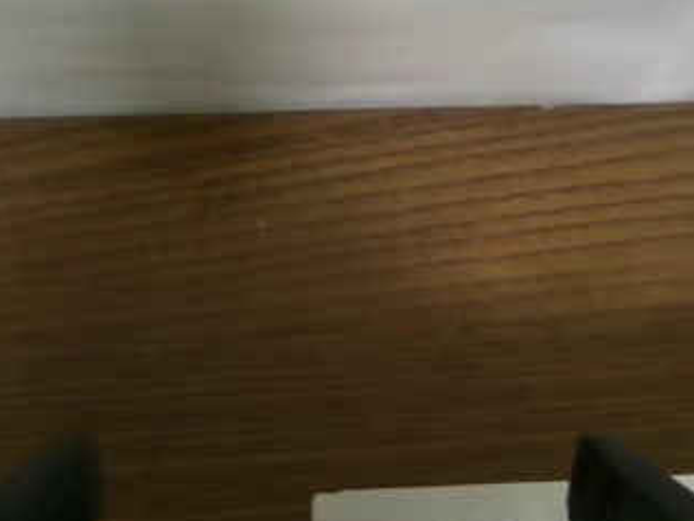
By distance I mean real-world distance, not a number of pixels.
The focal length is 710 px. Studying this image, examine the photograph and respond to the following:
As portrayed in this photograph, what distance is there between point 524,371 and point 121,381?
125mm

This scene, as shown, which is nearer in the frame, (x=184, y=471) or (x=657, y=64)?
(x=184, y=471)

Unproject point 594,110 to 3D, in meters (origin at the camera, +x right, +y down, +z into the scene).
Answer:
(0.094, -0.057, 0.269)

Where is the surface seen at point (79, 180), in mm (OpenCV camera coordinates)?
(-94, -28, 247)

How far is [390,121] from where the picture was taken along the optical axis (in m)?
0.263

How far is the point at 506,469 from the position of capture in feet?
0.698

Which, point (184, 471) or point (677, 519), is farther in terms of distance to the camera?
point (184, 471)

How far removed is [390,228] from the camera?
0.244 metres

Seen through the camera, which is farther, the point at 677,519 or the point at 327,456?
the point at 327,456

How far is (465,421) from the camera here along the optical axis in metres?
0.218

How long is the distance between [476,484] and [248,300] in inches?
3.50

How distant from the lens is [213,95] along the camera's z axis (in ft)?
0.838

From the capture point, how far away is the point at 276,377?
22.1 cm

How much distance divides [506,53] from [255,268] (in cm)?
11.4

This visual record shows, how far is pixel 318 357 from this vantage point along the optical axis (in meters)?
0.224

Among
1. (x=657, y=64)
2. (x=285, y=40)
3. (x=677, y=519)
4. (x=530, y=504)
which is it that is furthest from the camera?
(x=657, y=64)

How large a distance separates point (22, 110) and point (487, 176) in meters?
0.172

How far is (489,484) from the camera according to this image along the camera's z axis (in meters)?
0.210

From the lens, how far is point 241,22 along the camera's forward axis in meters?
0.224

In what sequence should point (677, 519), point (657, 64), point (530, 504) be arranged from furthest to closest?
1. point (657, 64)
2. point (530, 504)
3. point (677, 519)

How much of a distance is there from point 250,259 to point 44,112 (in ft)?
0.323

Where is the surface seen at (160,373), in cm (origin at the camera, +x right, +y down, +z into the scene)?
(-5.7, 3.4, 22.0)

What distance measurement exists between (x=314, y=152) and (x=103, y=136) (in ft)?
0.253
